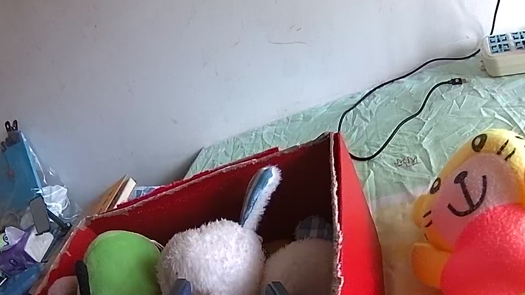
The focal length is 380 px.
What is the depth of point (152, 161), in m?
0.843
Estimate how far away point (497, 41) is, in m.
0.440
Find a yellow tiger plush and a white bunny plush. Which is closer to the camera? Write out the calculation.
Yellow tiger plush: at (497, 242), depth ~ 19.1 cm
White bunny plush: at (216, 262), depth ~ 23.4 cm
Comparison: 19.1 < 23.4
Closer: yellow tiger plush
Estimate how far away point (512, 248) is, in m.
0.180
